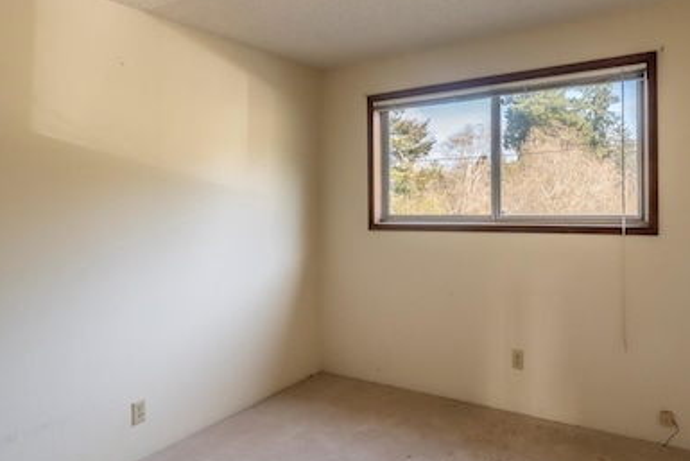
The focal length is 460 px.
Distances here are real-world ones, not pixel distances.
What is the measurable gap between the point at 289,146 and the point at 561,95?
195 centimetres

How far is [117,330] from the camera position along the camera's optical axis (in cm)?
262

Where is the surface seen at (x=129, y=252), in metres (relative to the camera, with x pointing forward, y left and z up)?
(2.64, 1.08, -0.09)

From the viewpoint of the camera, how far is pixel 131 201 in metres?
2.63

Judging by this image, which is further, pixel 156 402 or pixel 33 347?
pixel 156 402

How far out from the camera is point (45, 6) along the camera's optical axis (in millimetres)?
2254

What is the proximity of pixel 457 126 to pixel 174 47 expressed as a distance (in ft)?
5.89

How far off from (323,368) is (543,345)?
1809 mm

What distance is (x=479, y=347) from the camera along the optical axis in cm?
294

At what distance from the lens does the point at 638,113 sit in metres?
2.23

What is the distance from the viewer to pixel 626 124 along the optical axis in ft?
7.49

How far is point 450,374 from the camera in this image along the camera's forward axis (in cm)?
310

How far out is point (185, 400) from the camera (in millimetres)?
2922

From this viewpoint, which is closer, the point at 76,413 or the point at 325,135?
the point at 76,413

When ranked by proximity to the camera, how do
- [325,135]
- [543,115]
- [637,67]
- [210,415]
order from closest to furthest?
[637,67], [543,115], [210,415], [325,135]

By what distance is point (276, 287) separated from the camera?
3.44 meters

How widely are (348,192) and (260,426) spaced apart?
1622 millimetres

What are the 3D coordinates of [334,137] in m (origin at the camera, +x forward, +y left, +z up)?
(3.59, 0.06, 0.74)

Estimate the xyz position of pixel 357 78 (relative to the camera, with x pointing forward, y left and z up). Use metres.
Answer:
(3.42, -0.11, 1.17)

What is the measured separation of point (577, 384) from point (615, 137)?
143 cm

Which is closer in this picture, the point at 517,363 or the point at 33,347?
the point at 33,347

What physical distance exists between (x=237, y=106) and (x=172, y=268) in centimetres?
107

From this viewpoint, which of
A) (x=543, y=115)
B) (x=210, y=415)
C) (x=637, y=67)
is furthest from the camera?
(x=210, y=415)
